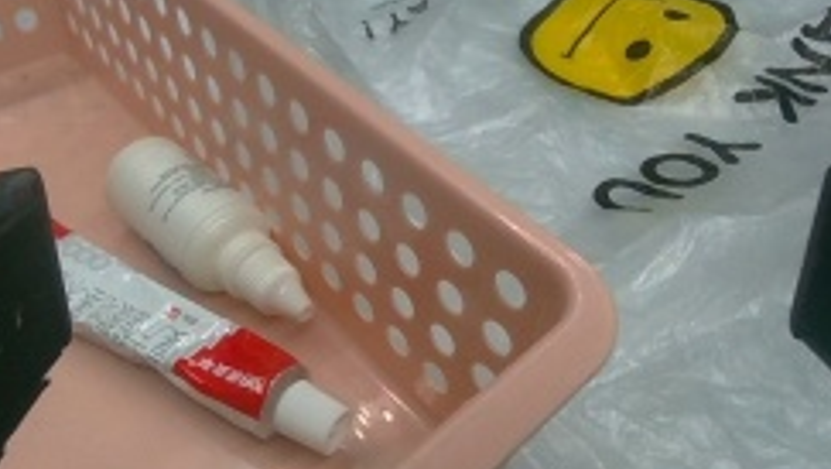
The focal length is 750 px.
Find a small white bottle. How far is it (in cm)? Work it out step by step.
Location: (203, 227)
Opposite edges: (178, 271), (248, 201)
Span in pixels = sqrt((248 - 178)^2 + (271 - 201)^2) = 99 px
Physical span: about 2.9 cm
Depth = focal length * physical span / span in pixels = 750 * 2.9 / 99 = 22.0 cm
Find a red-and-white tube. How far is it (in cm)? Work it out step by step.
Location: (230, 368)
Opposite edges: (172, 381), (211, 312)
Span in pixels = sqrt((211 - 172)^2 + (381 - 312)^2) = 79 px
Physical span: about 2.1 cm
Depth = focal length * physical span / span in pixels = 750 * 2.1 / 79 = 19.9 cm
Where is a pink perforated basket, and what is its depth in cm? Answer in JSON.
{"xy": [32, 42], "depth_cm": 30.9}
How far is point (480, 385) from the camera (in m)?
0.176
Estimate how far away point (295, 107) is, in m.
0.192
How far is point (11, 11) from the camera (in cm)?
29.8
